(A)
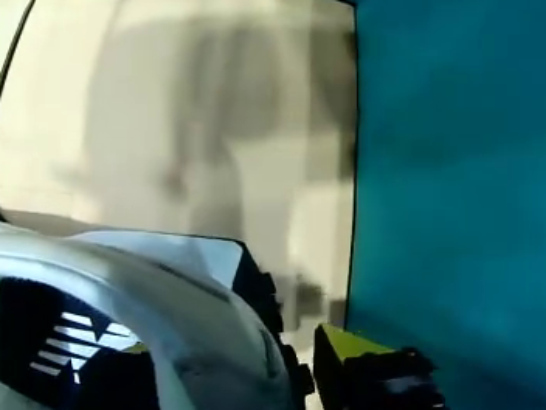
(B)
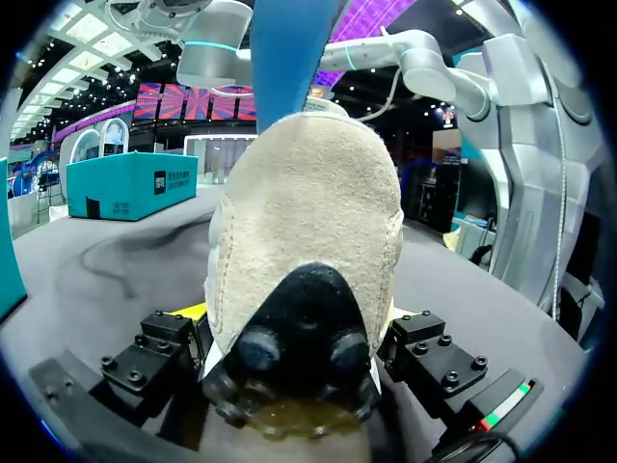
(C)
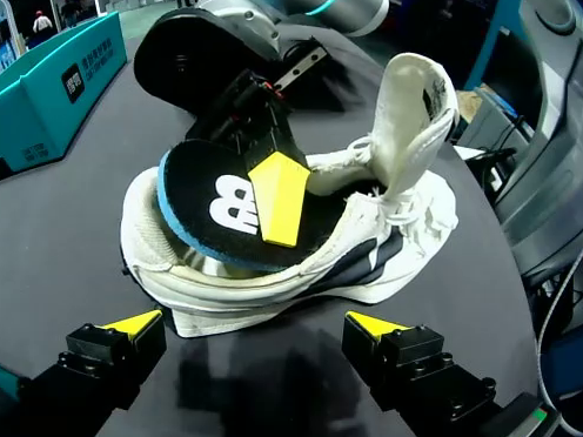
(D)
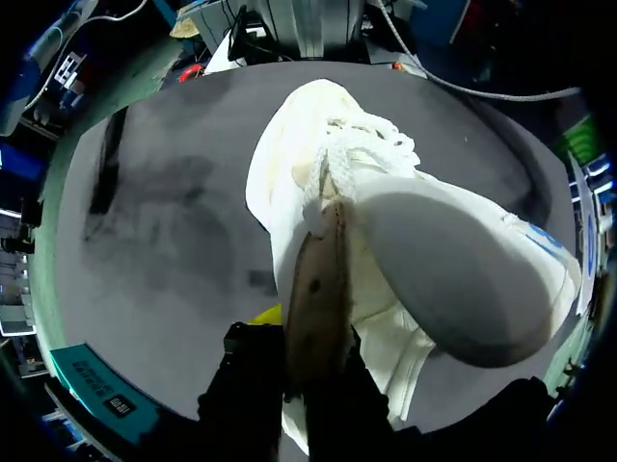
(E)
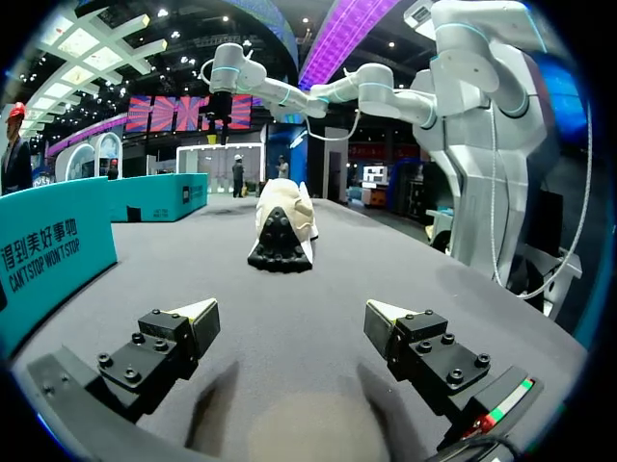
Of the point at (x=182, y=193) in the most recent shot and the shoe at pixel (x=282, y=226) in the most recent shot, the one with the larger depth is the point at (x=182, y=193) in the most recent shot.
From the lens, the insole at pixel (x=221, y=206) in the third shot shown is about 0.103 meters away.
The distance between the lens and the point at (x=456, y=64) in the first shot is 0.091 meters.
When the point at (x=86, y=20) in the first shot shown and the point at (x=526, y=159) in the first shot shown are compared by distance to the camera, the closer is the point at (x=526, y=159) in the first shot shown.
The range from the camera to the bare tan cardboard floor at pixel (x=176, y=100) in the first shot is 0.155 meters.
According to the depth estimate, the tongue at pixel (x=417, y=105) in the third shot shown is 0.114 meters from the camera.
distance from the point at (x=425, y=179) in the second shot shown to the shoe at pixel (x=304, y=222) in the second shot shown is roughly 5.864 meters
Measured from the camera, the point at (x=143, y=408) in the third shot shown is 0.121 meters away.
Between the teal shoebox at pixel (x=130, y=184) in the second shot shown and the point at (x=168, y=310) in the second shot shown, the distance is 0.323 meters.
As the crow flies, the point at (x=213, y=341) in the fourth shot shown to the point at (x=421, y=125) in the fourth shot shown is 0.392 meters.
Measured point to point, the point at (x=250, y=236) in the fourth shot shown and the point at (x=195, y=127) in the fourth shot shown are 0.192 meters apart.
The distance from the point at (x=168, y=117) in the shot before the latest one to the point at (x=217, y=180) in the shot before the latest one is 0.188 meters.
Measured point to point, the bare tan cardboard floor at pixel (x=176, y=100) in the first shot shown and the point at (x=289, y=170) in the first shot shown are 0.068 meters apart.
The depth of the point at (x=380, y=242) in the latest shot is 0.415 meters.
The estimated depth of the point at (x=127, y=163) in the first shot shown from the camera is 0.148 meters.
